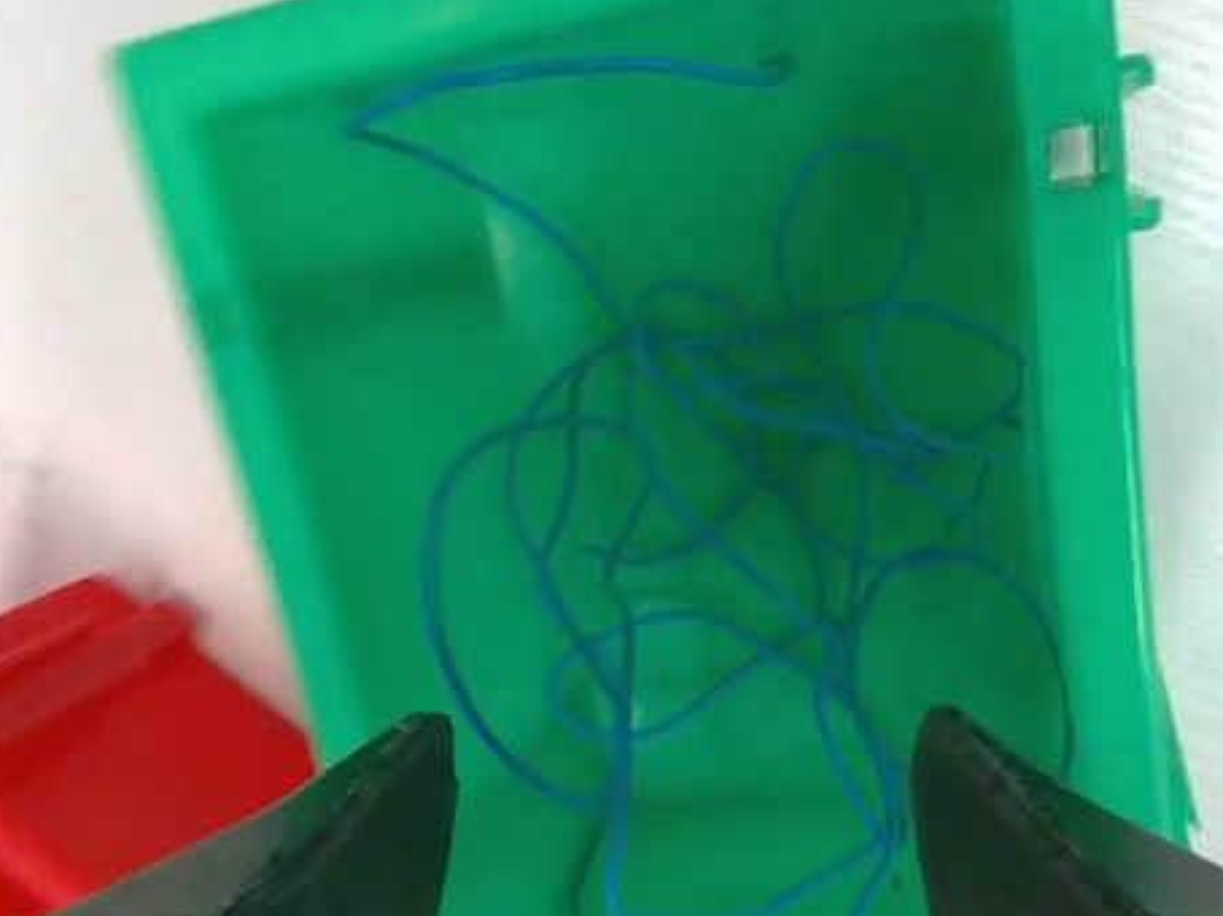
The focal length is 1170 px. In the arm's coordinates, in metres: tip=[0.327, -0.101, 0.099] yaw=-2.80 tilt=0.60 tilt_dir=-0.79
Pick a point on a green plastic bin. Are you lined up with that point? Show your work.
Green plastic bin: at (386, 313)
Going straight down, the gripper lands at: (814, 538)
Offset right in the image ≈ -0.062 m
Offset up in the image ≈ 0.046 m
Image right, in the arm's axes = (cos(yaw), sin(yaw)) = (cos(-2.80), sin(-2.80)) = (-0.942, -0.335)
Image up, in the arm's axes = (-sin(yaw), cos(yaw)) = (0.335, -0.942)
Move = offset right · image right + offset up · image up = -0.062 · (-0.942, -0.335) + 0.046 · (0.335, -0.942) = (0.074, -0.023) m
Target = tip + move = (0.327, -0.101) + (0.074, -0.023) = (0.401, -0.124) m
Length of the move = √(0.074² + (-0.023)²) = 0.077 m
Lined up (within 0.02 m)? 0.077 ≥ 0.02, so no
